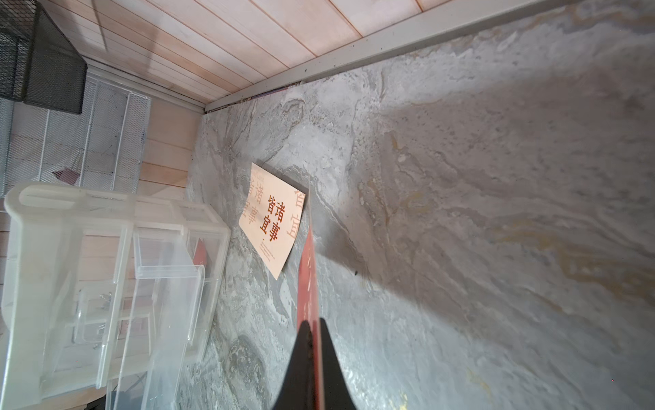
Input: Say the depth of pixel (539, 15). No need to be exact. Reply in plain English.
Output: The depth is 0.11m.
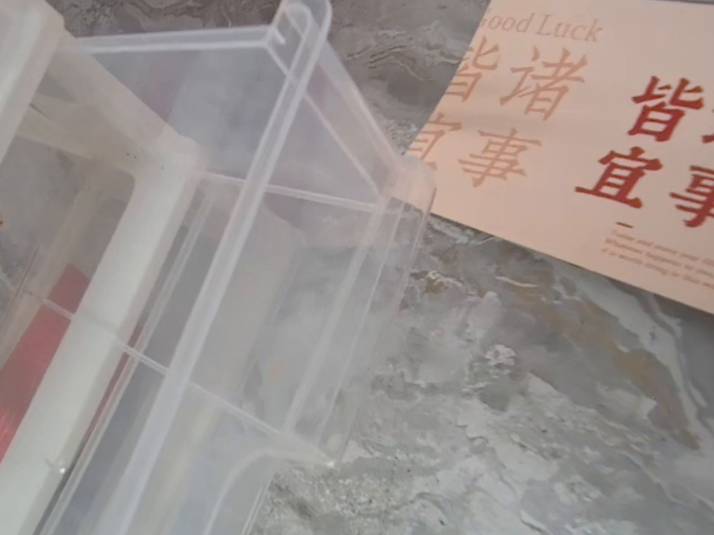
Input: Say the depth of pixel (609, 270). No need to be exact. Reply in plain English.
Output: The depth is 0.20m.
